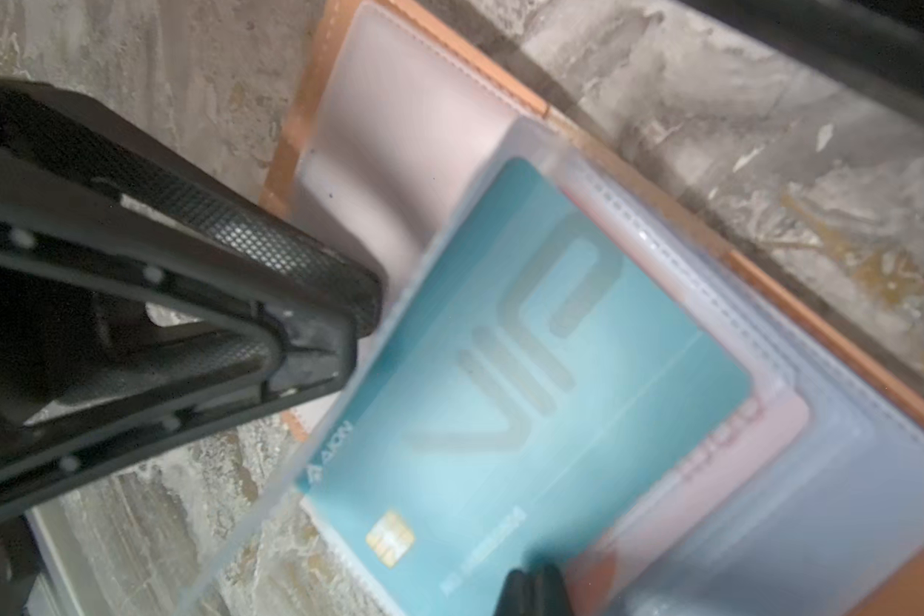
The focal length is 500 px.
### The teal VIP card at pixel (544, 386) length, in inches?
~3.2 in

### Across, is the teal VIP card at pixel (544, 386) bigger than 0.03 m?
yes

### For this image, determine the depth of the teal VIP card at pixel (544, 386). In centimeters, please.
~9.4 cm

